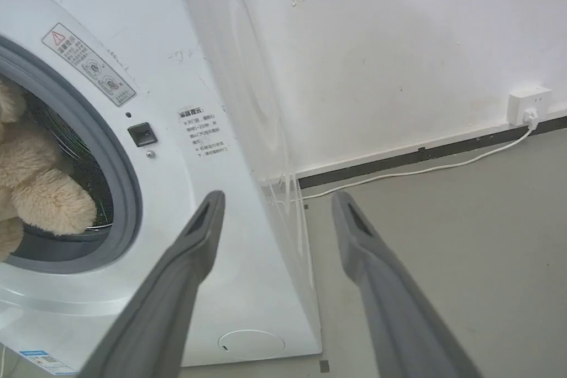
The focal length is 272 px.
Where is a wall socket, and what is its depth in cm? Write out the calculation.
Pixel: (527, 105)
Edge pixels: (508, 106), (548, 106)
Span in pixels = 548 - 508 = 40 px
Real span ≈ 10.6 cm
Depth = focal length · real span / span in pixels = 272 · 10.6 / 40 = 72.1 cm
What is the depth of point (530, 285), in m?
0.488
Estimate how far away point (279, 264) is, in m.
0.343
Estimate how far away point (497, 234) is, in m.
0.591
